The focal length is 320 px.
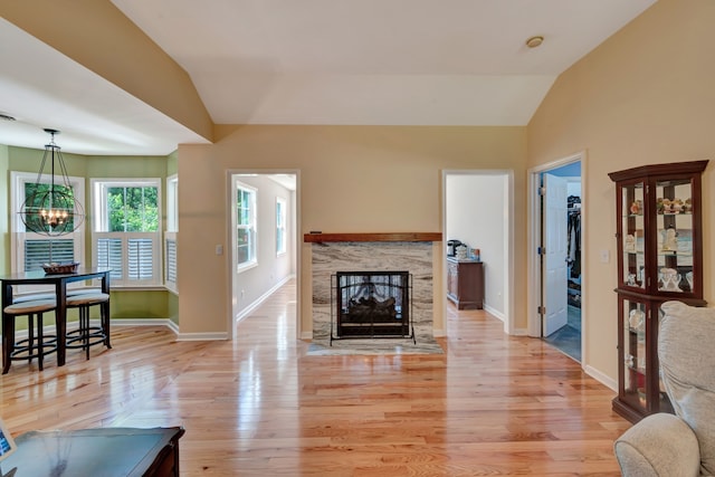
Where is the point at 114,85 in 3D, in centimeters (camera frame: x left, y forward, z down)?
(177, 231, -111)

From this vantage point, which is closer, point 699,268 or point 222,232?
point 699,268

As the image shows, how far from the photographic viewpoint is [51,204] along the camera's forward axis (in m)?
4.10

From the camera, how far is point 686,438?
4.04 ft

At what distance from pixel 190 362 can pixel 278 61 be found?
3.17 meters

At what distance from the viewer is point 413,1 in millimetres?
2287

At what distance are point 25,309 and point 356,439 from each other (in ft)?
11.5

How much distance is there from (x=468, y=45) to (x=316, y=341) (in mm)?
3484

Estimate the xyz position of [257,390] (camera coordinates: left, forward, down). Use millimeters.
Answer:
(864, 2746, 1313)

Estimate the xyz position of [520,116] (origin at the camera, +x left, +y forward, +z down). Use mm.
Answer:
(-1997, 3904, -1496)

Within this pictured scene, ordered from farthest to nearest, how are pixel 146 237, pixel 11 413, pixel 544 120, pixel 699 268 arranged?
1. pixel 146 237
2. pixel 544 120
3. pixel 11 413
4. pixel 699 268

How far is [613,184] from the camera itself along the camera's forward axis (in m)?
2.72

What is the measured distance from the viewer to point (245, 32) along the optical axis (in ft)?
8.59

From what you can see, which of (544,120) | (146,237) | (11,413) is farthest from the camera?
(146,237)

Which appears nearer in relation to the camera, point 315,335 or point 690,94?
point 690,94

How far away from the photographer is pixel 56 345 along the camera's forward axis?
3.35 m

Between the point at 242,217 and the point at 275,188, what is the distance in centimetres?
197

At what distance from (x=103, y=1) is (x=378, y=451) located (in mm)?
3488

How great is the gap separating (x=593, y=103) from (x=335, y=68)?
2.45m

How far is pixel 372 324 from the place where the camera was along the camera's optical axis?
13.2ft

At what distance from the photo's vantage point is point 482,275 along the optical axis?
535 centimetres

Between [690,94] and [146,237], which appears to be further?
[146,237]

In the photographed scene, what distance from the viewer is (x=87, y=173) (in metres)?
4.51
